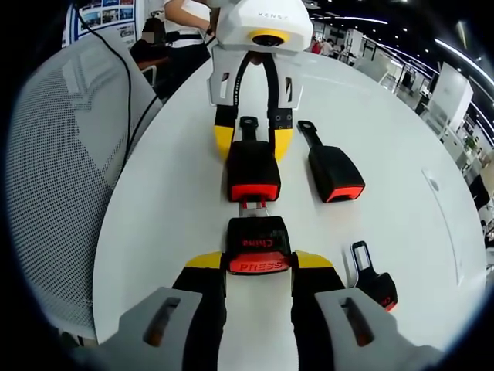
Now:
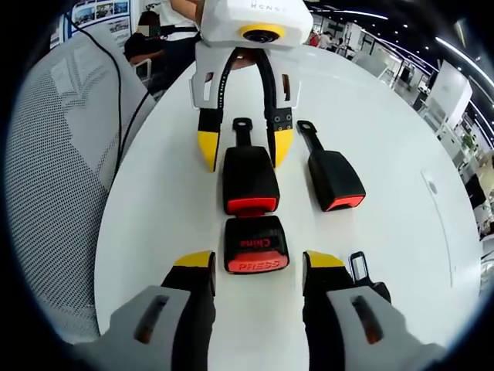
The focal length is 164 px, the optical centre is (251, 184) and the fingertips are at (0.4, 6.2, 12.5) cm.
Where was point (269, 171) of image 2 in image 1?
[272, 162]
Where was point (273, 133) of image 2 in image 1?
[274, 131]
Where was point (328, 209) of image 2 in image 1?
[328, 200]
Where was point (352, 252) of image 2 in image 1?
[354, 242]
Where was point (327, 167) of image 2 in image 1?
[326, 160]
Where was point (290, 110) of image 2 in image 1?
[291, 110]
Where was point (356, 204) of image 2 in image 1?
[356, 195]
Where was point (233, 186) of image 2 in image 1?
[237, 174]
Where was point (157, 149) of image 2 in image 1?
[164, 146]
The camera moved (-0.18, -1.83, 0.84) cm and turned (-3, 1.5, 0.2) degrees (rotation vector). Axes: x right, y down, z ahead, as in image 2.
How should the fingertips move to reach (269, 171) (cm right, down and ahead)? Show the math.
Match in image 1: (272, 162)
Lens distortion: small
Without the rotation = (272, 162) rotated by (3, -1.5, -0.2) degrees = (268, 153)
Parallax in y = 153 - 171 = -18 px
Pixels from centre = 153 - 184 = -31 px
Depth = (focal length * move down - pixels from centre * move ahead) / parallax = (164 * (-1.83) - (-31) * 0.84) / (-18) = (-300.12 - (-26.04)) / (-18) = -274.08 / (-18) = 15.2 cm
Right of the camera = (x - centre x) * depth / focal length = (269 - 251) * 15.2 / 164 = 1.7 cm
Down from the camera = (y - centre y) * depth / focal length = (171 - 184) * 15.2 / 164 = -1.2 cm
Offset = (right, down, depth) - fingertips = (1.7, -1.2, 15.2) - (0.4, 6.2, 12.5) = (1.3, -7.4, 2.7) cm
Is that point where the fingertips would close? no
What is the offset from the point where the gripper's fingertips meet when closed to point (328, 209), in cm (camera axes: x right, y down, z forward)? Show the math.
Match in image 1: (328, 200)
Lens distortion: small
Without the rotation = (328, 200) rotated by (3, -1.5, -0.2) degrees = (323, 191)
Parallax in y = 191 - 209 = -18 px
Pixels from centre = 191 - 184 = 7 px
Depth = (focal length * move down - pixels from centre * move ahead) / parallax = (164 * (-1.83) - 7 * 0.84) / (-18) = (-300.12 - 5.88) / (-18) = -306 / (-18) = 17.0 cm
Right of the camera: about 8.7 cm
Down from the camera: about 2.9 cm
Offset = (right, down, depth) - fingertips = (8.7, 2.9, 17.0) - (0.4, 6.2, 12.5) = (8.3, -3.3, 4.5) cm
Is that point where the fingertips would close? no
